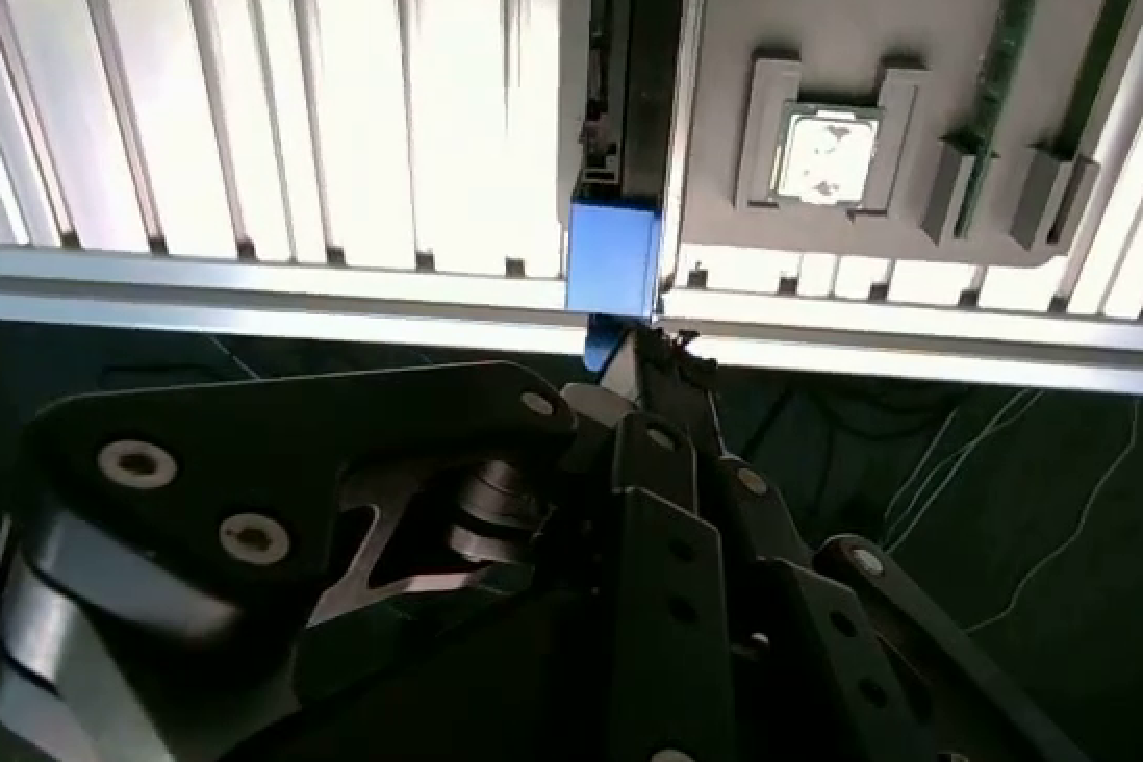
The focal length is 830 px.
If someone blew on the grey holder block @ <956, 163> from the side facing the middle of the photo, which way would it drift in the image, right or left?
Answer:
right
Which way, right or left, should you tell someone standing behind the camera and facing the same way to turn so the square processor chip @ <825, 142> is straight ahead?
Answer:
right
